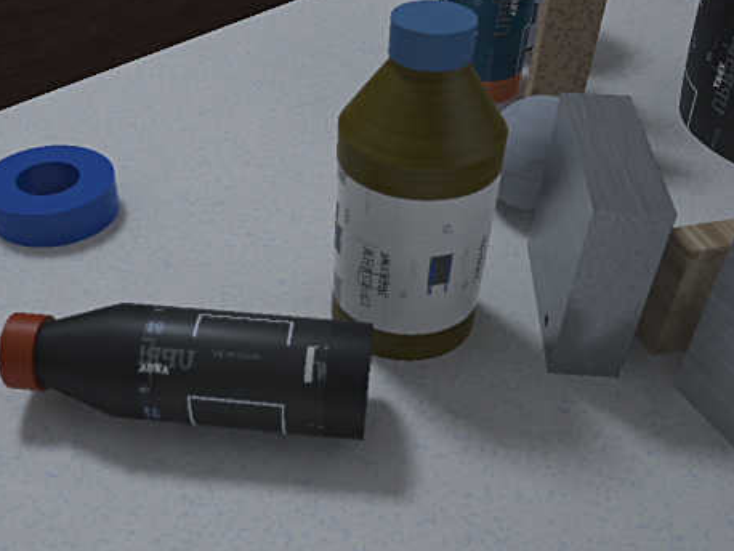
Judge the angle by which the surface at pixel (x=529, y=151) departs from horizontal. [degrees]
61
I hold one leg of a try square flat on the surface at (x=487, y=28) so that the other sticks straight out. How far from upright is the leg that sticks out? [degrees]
90
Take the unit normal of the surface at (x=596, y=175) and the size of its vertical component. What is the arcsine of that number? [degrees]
90
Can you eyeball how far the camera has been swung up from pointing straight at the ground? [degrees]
53
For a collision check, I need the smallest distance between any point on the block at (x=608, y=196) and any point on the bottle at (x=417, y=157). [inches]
1.1
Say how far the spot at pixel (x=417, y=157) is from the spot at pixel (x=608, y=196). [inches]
2.8
